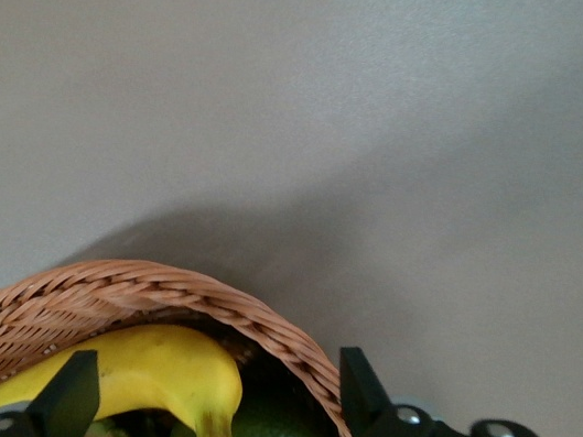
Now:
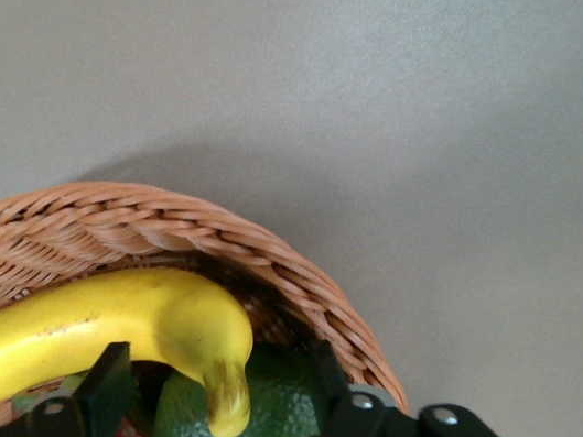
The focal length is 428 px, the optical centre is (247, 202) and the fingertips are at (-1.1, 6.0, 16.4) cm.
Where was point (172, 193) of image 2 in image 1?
[166, 266]
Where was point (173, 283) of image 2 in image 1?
[172, 340]
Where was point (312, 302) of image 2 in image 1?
[291, 355]
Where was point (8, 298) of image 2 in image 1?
[38, 353]
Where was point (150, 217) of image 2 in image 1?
[148, 288]
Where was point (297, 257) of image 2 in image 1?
[276, 318]
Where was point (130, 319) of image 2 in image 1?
[138, 374]
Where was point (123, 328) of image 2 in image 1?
[133, 381]
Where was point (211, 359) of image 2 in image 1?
[201, 411]
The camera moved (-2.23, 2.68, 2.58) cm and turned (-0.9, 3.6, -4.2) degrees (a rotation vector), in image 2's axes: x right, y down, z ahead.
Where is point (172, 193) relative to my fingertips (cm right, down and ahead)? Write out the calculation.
In image 1: (166, 266)
Lens distortion: small
Without the rotation = (166, 266) rotated by (0.9, -3.6, 4.2) degrees = (134, 253)
Disparity in y = 253 − 193 = 60 px
Pixels from centre = 253 − 202 = 51 px
Depth = (focal length × move down − pixels from centre × move ahead) ÷ disparity = (428 × 2.68 − 51 × 2.58) ÷ 60 = (1147.04 − 131.58) ÷ 60 = 1015.46 ÷ 60 = 16.9 cm
Right of the camera = (x − centre x) × depth ÷ focal length = (172 − 247) × 16.9 ÷ 428 = -3.0 cm
Down from the camera = (y − centre y) × depth ÷ focal length = (193 − 202) × 16.9 ÷ 428 = -0.4 cm
From the fingertips = (right, down, depth) − fingertips = (-3.0, -0.4, 16.9) − (-1.1, 6.0, 16.4) = (-1.9, -6.4, 0.5) cm
Between the fingers? no
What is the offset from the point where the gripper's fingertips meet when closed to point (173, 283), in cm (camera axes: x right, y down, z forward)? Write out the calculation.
In image 1: (172, 340)
Lens distortion: small
Without the rotation = (172, 340) rotated by (0.9, -3.6, 4.2) degrees = (135, 328)
Disparity in y = 328 − 283 = 45 px
Pixels from centre = 328 − 202 = 126 px
Depth = (focal length × move down − pixels from centre × move ahead) ÷ disparity = (428 × 2.68 − 126 × 2.58) ÷ 45 = (1147.04 − 325.08) ÷ 45 = 821.96 ÷ 45 = 18.3 cm
Right of the camera = (x − centre x) × depth ÷ focal length = (173 − 247) × 18.3 ÷ 428 = -3.2 cm
Down from the camera = (y − centre y) × depth ÷ focal length = (283 − 202) × 18.3 ÷ 428 = 3.5 cm
From the fingertips = (right, down, depth) − fingertips = (-3.2, 3.5, 18.3) − (-1.1, 6.0, 16.4) = (-2.1, -2.5, 1.9) cm
Between the fingers? no
